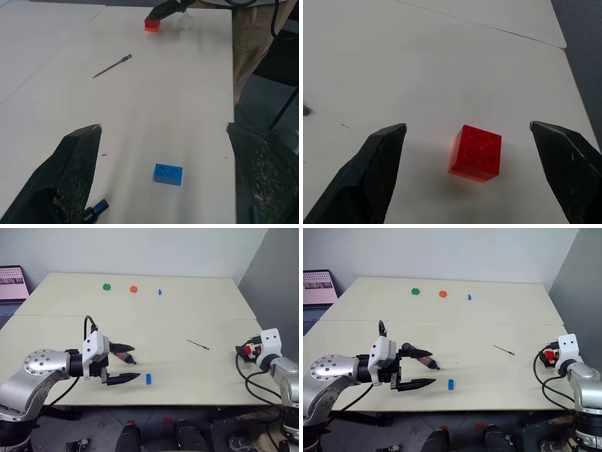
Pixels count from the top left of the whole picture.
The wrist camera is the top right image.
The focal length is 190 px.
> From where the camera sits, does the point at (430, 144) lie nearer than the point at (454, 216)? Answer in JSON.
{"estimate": false}
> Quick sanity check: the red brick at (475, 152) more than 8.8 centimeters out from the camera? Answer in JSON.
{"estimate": true}
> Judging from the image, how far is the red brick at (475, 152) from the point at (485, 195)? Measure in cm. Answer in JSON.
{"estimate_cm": 3.7}
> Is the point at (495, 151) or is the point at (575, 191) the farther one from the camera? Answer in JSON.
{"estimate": "point at (495, 151)"}
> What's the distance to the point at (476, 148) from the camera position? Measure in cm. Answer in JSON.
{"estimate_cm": 12.0}
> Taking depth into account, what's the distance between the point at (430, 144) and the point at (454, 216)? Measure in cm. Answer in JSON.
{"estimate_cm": 5.2}
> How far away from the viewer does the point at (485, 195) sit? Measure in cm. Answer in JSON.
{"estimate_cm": 13.2}
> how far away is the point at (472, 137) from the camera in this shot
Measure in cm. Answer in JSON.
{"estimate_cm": 12.3}
